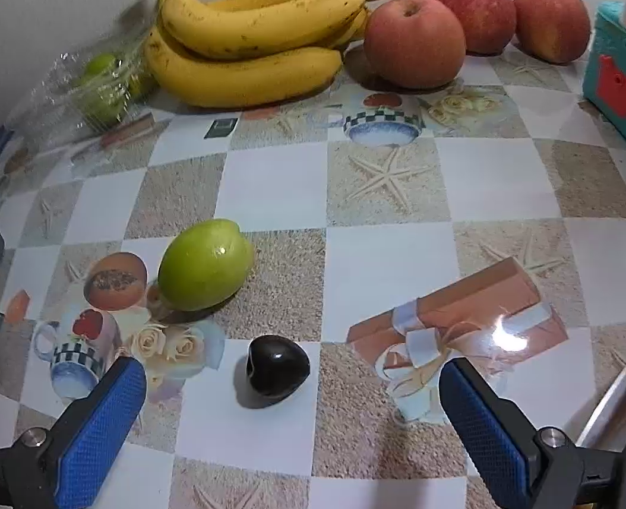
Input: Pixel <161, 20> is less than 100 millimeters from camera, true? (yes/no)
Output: No.
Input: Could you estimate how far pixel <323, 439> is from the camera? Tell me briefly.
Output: Depth: 142 millimeters.
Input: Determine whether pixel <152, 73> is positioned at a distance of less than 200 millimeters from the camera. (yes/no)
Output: No.
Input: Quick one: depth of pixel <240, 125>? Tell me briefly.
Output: Estimated at 249 millimeters.
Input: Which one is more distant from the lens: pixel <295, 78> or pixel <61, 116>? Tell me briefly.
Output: Probably pixel <61, 116>.
